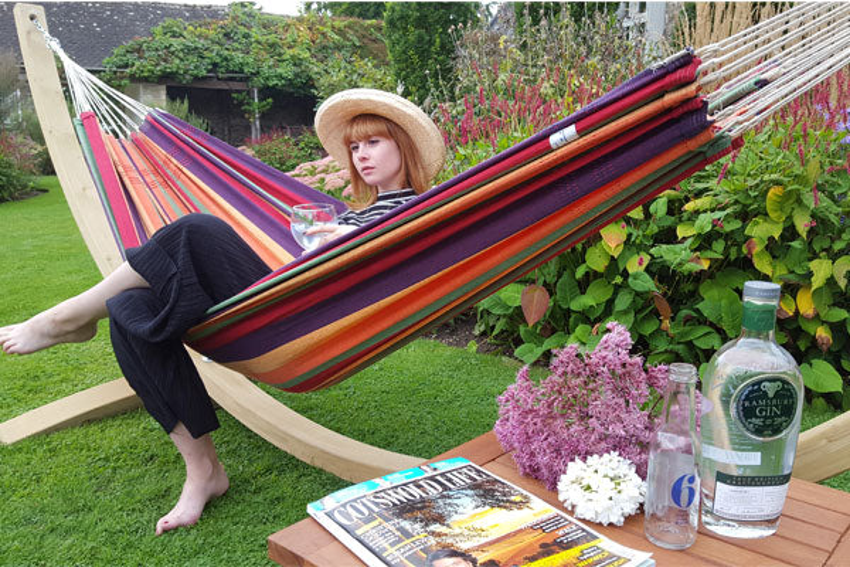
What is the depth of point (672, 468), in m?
1.00
